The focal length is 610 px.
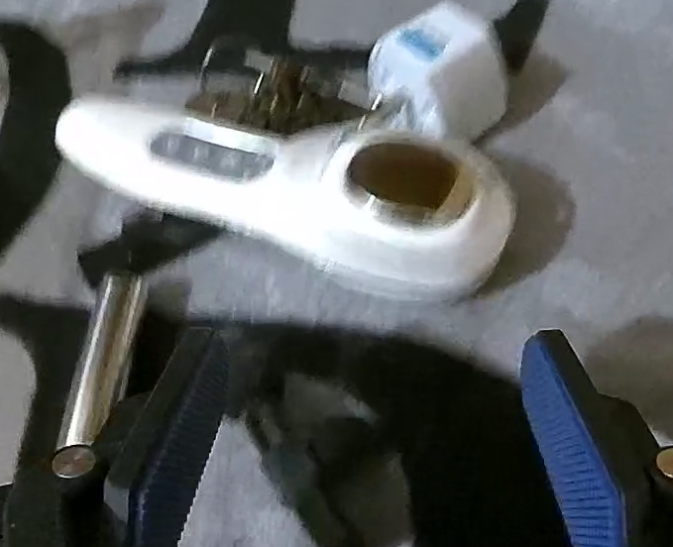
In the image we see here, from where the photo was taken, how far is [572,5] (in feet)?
0.717

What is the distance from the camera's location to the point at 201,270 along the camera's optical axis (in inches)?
7.00

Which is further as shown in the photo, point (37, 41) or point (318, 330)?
point (37, 41)

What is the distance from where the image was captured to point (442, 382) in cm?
15.0

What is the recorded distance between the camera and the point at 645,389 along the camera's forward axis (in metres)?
0.138

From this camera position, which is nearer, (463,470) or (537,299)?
(463,470)

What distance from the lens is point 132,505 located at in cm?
6.9

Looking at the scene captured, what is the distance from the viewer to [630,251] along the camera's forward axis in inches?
6.29

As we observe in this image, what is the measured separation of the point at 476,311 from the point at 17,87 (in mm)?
216

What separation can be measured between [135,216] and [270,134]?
2.04 inches

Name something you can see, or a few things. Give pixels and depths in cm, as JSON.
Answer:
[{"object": "small black clip", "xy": [307, 447], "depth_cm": 14.4}, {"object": "white cube adapter", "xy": [446, 67], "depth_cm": 16.4}, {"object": "metal cylinder", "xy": [104, 349], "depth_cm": 15.7}]

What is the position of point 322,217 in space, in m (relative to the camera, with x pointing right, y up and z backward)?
(-0.003, 0.014, -0.149)

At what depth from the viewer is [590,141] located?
18.4cm

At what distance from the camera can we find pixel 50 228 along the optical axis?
0.195m

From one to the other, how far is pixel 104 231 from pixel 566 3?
0.650 feet

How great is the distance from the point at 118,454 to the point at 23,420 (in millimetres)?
103

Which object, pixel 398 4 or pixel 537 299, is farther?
pixel 398 4

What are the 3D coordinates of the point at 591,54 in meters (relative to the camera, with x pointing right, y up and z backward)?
(0.096, 0.081, -0.204)
